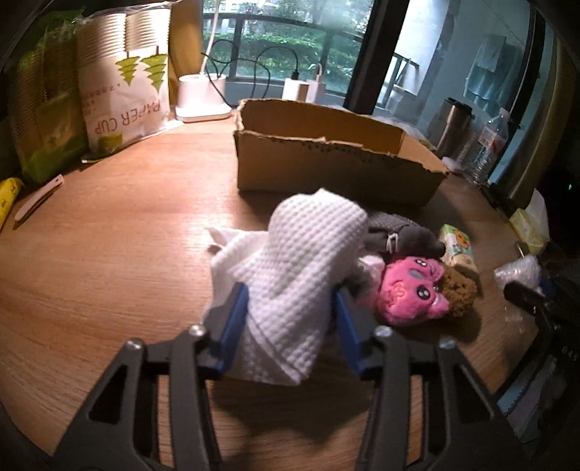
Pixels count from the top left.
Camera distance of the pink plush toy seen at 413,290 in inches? Roughly 5 inches.
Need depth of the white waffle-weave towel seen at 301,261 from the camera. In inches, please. Roughly 4 inches.
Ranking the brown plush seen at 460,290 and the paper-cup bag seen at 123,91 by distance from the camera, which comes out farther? The paper-cup bag.
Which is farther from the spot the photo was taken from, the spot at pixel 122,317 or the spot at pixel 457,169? The spot at pixel 457,169.
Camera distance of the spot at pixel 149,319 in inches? Roughly 5 inches.
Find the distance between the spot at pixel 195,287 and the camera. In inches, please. Roughly 6 inches.
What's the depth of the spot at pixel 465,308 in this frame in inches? Roughly 6 inches.
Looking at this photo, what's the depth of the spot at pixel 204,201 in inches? Roughly 8 inches.
